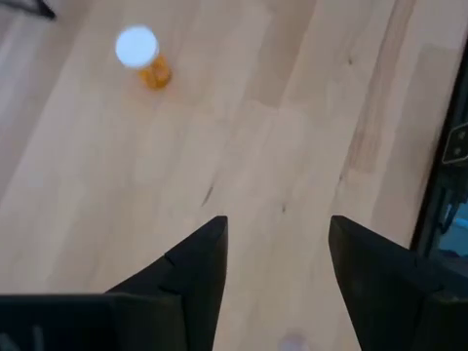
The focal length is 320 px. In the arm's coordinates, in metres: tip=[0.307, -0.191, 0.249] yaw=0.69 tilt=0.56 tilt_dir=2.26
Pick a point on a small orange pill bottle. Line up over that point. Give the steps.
Small orange pill bottle: pixel (138, 54)
Going straight down, the gripper lands at: (258, 242)
Error right in the picture ≈ -0.127 m
Error up in the picture ≈ 0.194 m
Picture right, in the arm's axes = (cos(yaw), sin(yaw)) = (cos(0.69), sin(0.69)) = (0.771, 0.637)
Picture up, in the arm's axes = (-sin(yaw), cos(yaw)) = (-0.637, 0.771)
Move = error right × picture right + error up × picture up = -0.127 × (0.771, 0.637) + 0.194 × (-0.637, 0.771) = (-0.221, 0.069) m
New position = tip + move = (0.307, -0.191) + (-0.221, 0.069) = (0.086, -0.122) m
Length of the move = √((-0.221)² + 0.069²) = 0.232 m
Lined up before moving (within 0.02 m)? 0.232 ≥ 0.02, so no
